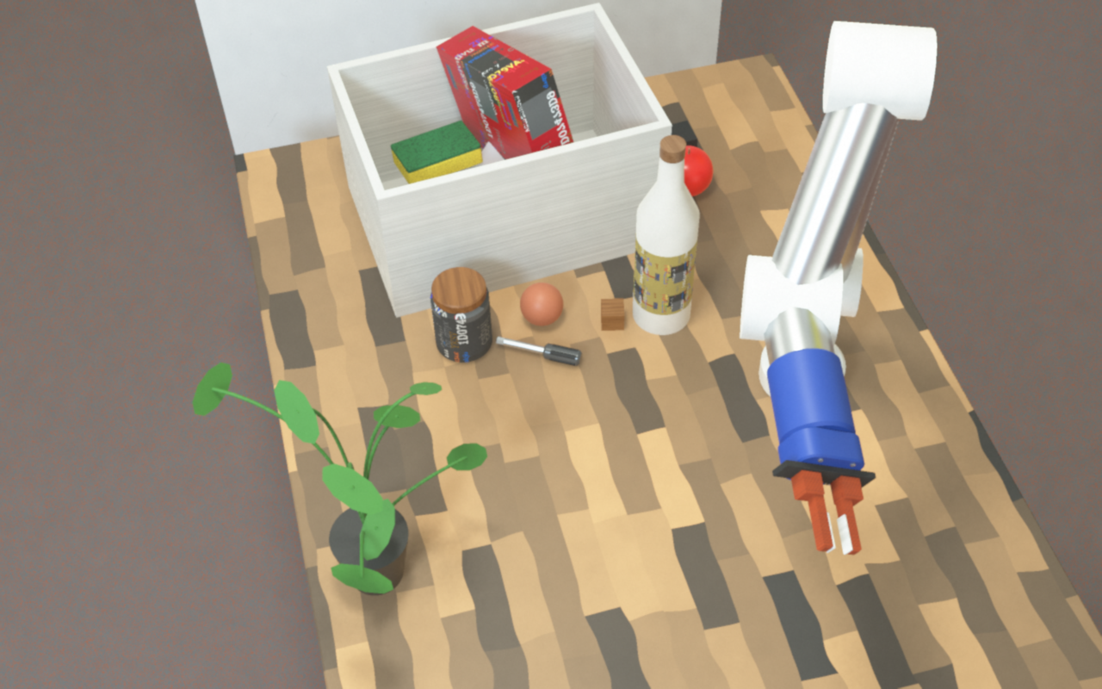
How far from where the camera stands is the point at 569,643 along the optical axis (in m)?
1.547

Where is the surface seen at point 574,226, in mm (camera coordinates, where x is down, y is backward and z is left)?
(-155, -1830, -31)

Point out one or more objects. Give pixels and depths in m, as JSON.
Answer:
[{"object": "ball", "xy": [541, 304], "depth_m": 1.791}, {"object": "box", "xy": [504, 95], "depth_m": 1.739}]

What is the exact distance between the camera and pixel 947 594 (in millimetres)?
1577

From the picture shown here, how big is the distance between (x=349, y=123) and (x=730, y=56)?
5.186 ft

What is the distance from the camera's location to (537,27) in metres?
1.884

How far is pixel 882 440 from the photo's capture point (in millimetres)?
1711

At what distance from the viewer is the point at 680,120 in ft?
6.817

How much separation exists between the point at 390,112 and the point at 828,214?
32.49 inches

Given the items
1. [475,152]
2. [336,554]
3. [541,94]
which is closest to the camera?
[336,554]

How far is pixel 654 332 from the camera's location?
71.65 inches

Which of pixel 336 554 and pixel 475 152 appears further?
pixel 475 152

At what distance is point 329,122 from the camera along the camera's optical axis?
237.3 cm

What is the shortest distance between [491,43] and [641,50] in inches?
26.36

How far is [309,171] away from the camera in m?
2.022

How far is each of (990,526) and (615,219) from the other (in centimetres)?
61.0

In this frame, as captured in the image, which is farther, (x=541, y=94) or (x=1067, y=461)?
(x=1067, y=461)

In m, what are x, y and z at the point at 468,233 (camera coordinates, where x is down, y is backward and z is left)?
(-0.140, -1.773, 0.104)
